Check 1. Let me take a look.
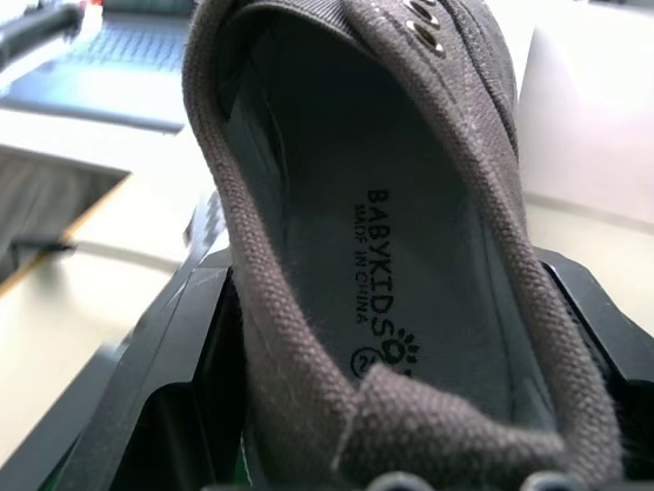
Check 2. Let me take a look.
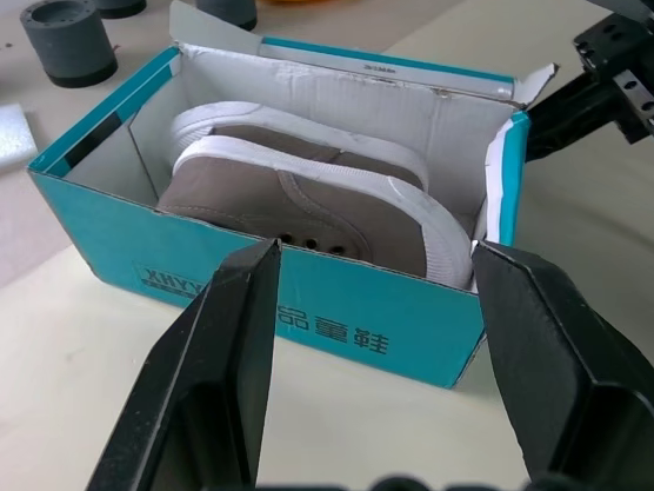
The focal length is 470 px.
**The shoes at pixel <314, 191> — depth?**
19.8cm

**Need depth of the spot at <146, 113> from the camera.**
23.9cm

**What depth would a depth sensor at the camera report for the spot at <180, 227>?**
18.3cm

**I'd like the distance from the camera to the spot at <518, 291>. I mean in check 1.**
6.8cm

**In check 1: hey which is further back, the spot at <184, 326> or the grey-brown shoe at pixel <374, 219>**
the grey-brown shoe at pixel <374, 219>

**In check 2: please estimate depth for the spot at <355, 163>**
22.5cm

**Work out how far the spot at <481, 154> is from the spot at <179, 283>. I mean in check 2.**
16.9cm

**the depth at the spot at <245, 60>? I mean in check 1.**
7.2cm

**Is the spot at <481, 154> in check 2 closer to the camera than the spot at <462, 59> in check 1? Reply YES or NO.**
NO

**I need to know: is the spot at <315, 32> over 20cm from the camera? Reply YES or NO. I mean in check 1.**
NO

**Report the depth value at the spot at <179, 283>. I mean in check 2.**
21.9cm

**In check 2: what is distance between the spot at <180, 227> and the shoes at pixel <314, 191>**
5.7cm

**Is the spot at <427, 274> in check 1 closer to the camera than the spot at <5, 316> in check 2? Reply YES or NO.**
YES

